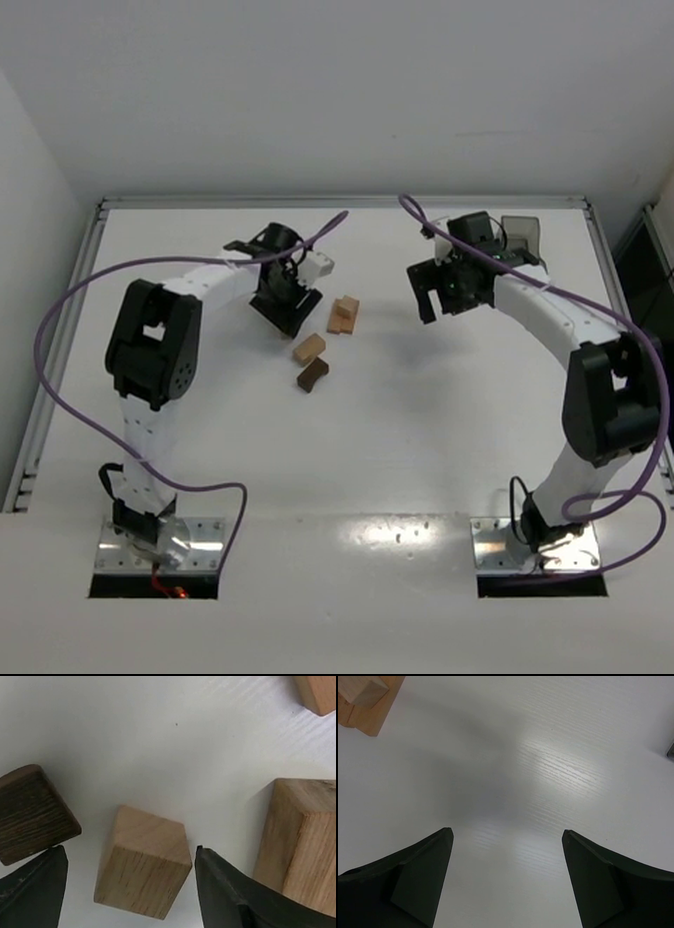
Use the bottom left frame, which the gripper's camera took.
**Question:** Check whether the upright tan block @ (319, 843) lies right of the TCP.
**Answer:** yes

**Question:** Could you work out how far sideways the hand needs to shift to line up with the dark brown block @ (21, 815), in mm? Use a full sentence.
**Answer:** Laterally, the dark brown block @ (21, 815) lies away from the gripper tips by 39 mm left.

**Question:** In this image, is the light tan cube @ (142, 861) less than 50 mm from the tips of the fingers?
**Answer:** yes

